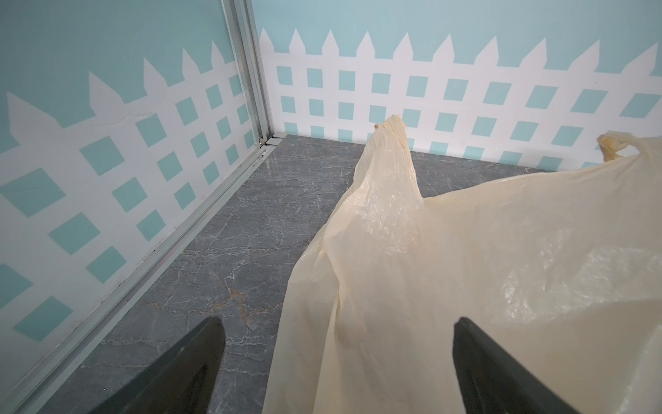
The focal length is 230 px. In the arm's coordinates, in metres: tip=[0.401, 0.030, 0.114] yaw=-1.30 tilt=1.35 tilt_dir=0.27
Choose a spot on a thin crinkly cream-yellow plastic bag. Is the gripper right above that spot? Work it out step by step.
Thin crinkly cream-yellow plastic bag: at (378, 306)
Going straight down, the gripper lands at: (332, 402)
Gap right in the image ≈ 0.041 m
Gap up in the image ≈ 0.063 m
Image right, in the arm's axes = (cos(yaw), sin(yaw)) = (cos(-1.30), sin(-1.30)) = (0.267, -0.964)
Image up, in the arm's axes = (-sin(yaw), cos(yaw)) = (0.964, 0.267)
Move = gap right * image right + gap up * image up = 0.041 * (0.267, -0.964) + 0.063 * (0.964, 0.267) = (0.072, -0.023) m
Target = tip + move = (0.401, 0.030) + (0.072, -0.023) = (0.473, 0.007) m
Length of the move = sqrt(0.072^2 + (-0.023)^2) = 0.076 m
Lined up (within 0.02 m)? 0.076 >= 0.02, so no
